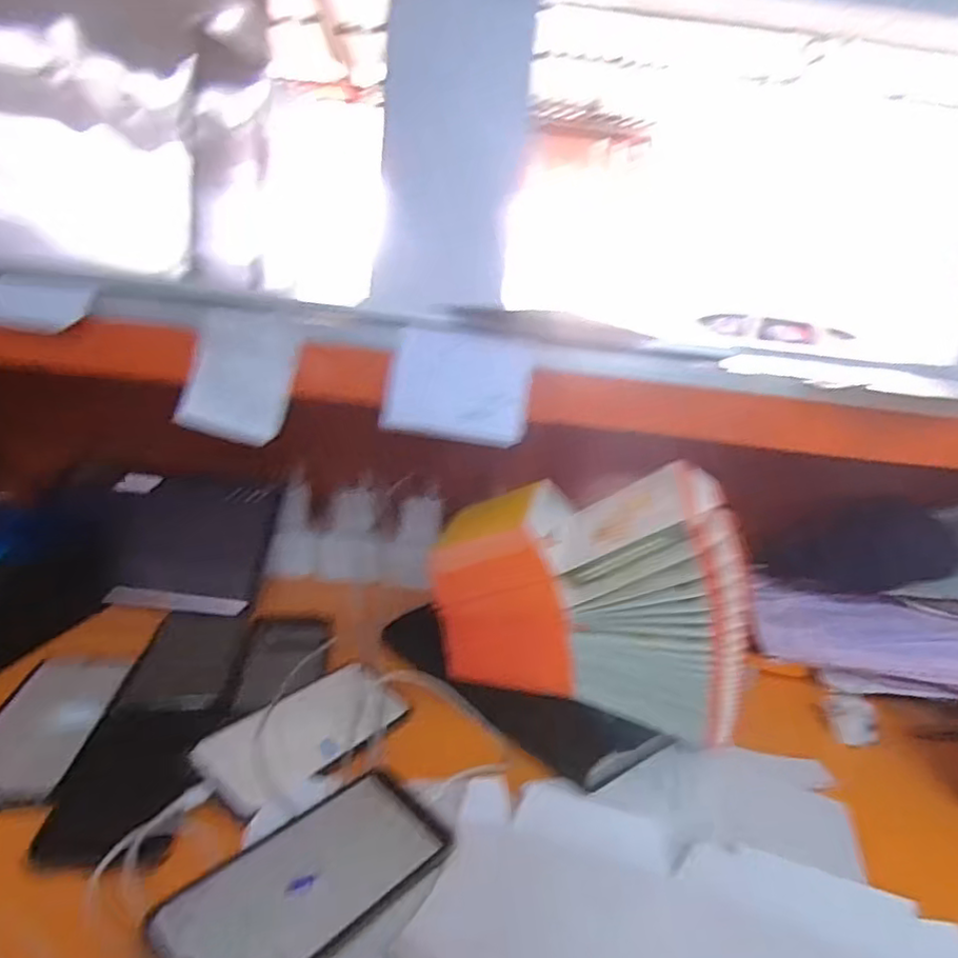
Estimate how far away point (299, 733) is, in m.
0.503
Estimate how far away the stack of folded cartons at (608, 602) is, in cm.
56.3
